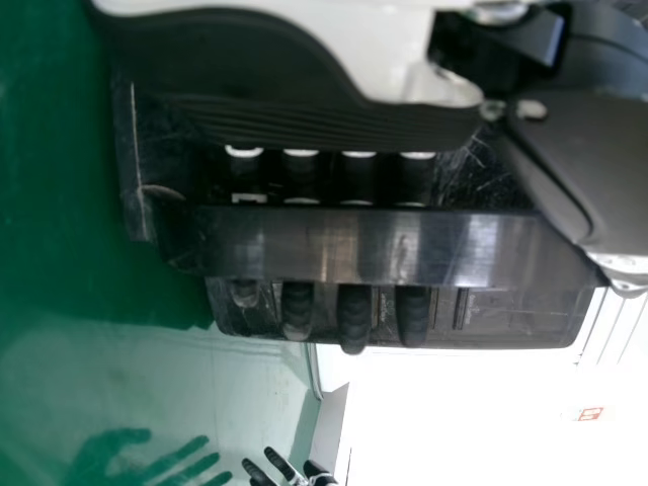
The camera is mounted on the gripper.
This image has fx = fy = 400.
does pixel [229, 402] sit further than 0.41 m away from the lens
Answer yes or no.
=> no
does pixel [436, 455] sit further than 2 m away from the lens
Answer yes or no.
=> no
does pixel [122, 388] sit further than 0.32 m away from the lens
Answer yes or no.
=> no
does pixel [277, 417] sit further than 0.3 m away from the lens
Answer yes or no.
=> yes
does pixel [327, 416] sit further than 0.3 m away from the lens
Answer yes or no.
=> yes
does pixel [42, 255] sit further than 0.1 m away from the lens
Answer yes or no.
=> yes
